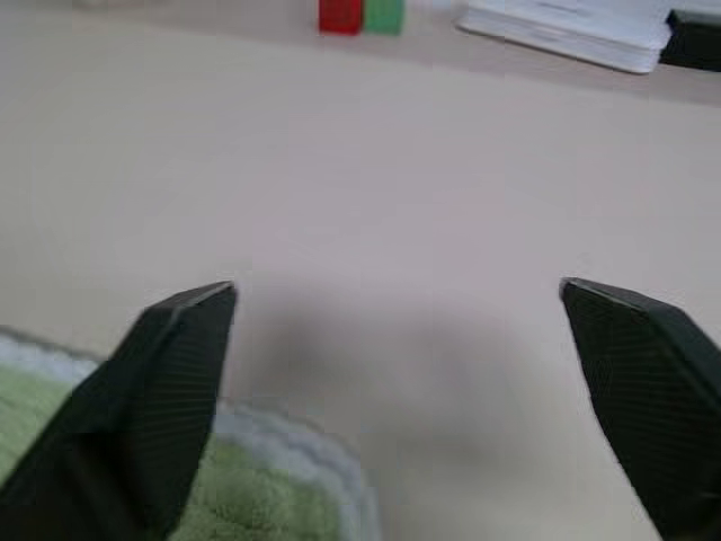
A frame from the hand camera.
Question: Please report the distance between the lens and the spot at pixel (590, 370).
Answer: 3.4 inches.

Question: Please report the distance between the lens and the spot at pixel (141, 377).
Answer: 2.4 inches.

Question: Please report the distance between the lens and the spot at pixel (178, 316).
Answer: 2.8 inches.

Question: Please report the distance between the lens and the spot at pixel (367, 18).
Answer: 16.5 inches.

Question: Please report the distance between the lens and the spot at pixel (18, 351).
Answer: 5.6 inches.

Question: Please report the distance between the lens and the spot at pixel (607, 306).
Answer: 3.2 inches.

